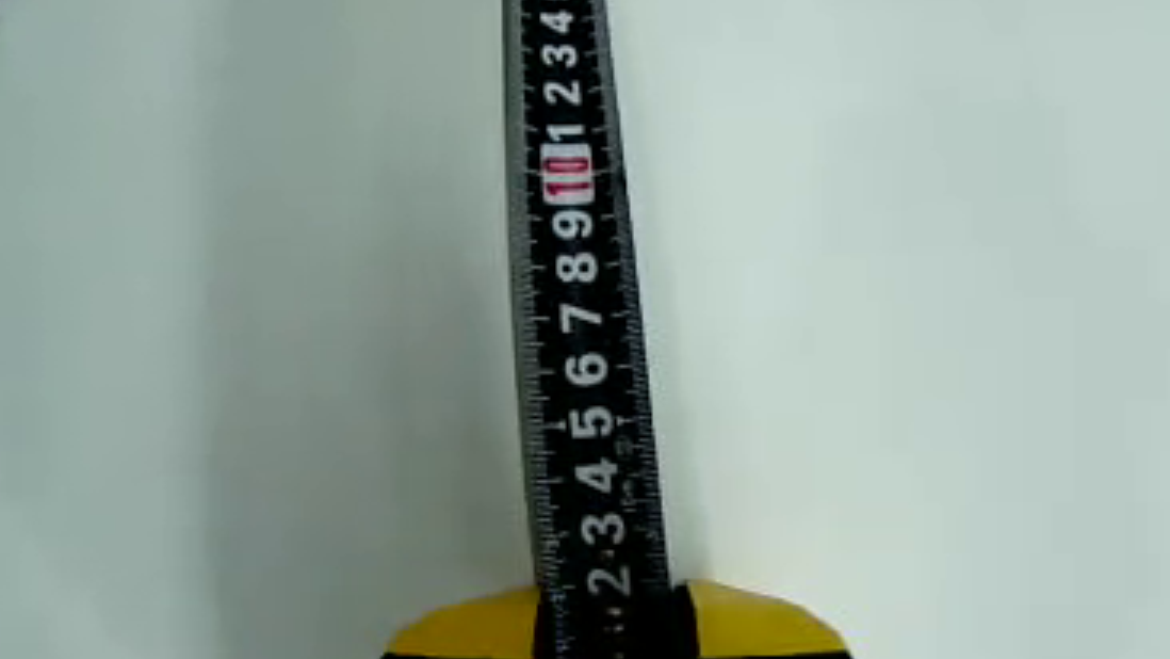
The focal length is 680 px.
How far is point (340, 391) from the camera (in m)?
0.137
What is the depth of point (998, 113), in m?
0.150
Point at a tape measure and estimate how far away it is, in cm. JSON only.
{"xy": [589, 439], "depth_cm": 11.9}
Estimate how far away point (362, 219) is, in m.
0.147
